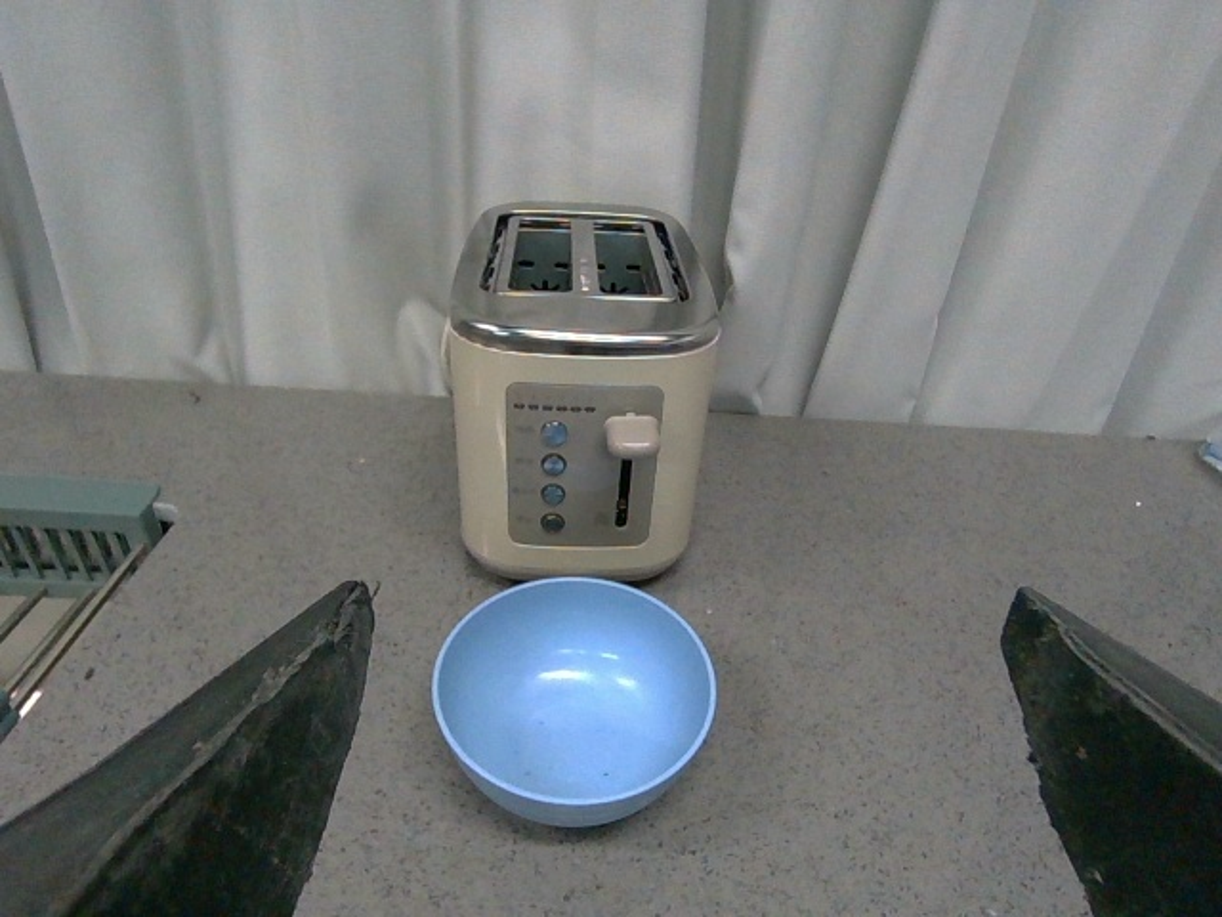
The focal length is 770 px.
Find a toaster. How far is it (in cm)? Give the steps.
Location: (604, 440)
Edge pixels: (452, 389), (710, 393)
Span in the image = sqrt((710 - 452)^2 + (393 - 389)^2) = 258 px
Physical span: about 14.3 cm
Distance from the camera = focal length * physical span / span in the image = 770 * 14.3 / 258 = 42.7 cm
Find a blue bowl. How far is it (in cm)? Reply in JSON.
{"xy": [575, 688], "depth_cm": 42.3}
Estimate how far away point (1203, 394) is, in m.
0.694
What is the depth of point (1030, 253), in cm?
61.1
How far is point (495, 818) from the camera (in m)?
0.363
